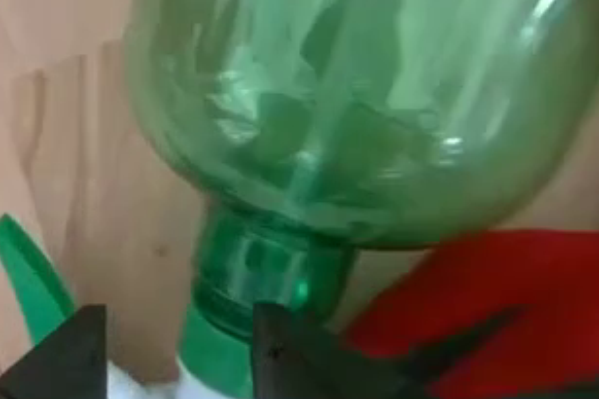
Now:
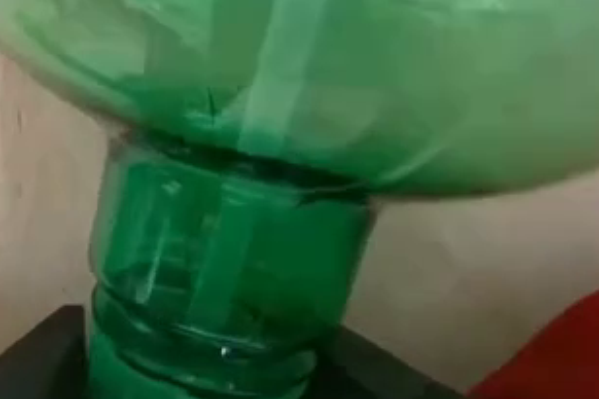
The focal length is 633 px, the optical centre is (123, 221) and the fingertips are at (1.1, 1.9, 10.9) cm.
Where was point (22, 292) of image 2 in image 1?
[106, 209]
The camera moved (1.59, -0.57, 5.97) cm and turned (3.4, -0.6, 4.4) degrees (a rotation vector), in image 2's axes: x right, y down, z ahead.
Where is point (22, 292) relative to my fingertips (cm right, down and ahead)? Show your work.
Match in image 1: (106, 209)
Lens distortion: small
Without the rotation = (106, 209) rotated by (-3.4, 0.6, -4.4) degrees = (113, 248)
Disparity in x = 113 - 22 = 91 px
Pixels from centre = 113 - 123 = -10 px
Depth = (focal length * move right - pixels from centre * move ahead) / disparity = (633 * 1.59 - (-10) * 5.97) / 91 = (1006.47 - (-59.7)) / 91 = 1066.17 / 91 = 11.7 cm
Right of the camera = (x - centre x) * depth / focal length = (22 - 123) * 11.7 / 633 = -1.9 cm
Down from the camera = (y - centre y) * depth / focal length = (292 - 221) * 11.7 / 633 = 1.3 cm
From the fingertips = (right, down, depth) - fingertips = (-1.9, 1.3, 11.7) - (1.1, 1.9, 10.9) = (-3.0, -0.6, 0.8) cm
Would the fingertips close on that exact spot? maybe
